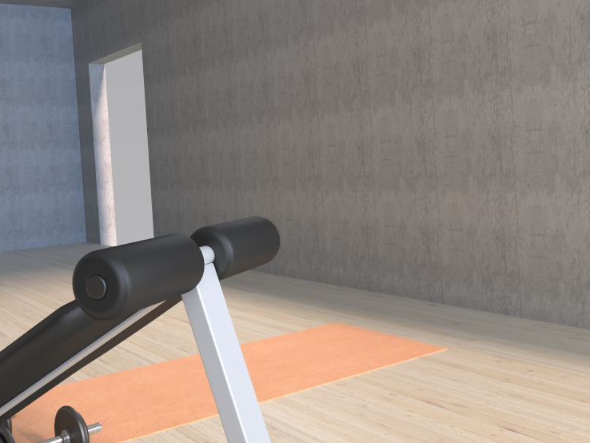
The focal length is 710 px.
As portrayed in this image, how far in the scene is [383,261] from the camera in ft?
14.1

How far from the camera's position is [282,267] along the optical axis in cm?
516

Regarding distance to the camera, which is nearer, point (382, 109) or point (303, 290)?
point (382, 109)

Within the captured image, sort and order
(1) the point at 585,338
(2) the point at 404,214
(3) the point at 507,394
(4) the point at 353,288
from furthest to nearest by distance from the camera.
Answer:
(4) the point at 353,288 > (2) the point at 404,214 > (1) the point at 585,338 > (3) the point at 507,394

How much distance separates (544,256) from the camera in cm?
341

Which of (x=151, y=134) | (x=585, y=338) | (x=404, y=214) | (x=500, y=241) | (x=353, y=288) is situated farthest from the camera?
(x=151, y=134)

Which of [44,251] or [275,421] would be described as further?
[44,251]

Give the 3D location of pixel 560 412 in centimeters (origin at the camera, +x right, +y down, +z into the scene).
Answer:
(83, 60, 229)

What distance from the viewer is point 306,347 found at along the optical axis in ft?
10.4

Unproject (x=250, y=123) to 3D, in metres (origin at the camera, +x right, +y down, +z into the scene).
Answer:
(-0.34, -0.74, 5.32)

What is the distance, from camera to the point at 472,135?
12.1 ft

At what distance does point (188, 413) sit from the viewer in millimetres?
2422

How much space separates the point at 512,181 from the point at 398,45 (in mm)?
1066

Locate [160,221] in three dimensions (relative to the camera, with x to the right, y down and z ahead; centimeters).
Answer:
(-129, 0, 673)

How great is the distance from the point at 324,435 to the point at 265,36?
3495 millimetres

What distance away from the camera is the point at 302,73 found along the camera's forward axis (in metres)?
4.75

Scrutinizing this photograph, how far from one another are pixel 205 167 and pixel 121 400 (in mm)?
3523

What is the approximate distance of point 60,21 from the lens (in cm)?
809

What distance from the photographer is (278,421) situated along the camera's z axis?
7.58ft

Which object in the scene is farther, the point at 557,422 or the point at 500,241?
the point at 500,241

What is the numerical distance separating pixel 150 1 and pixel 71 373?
227 inches

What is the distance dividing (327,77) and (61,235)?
483 centimetres

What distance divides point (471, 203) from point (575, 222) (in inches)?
23.1
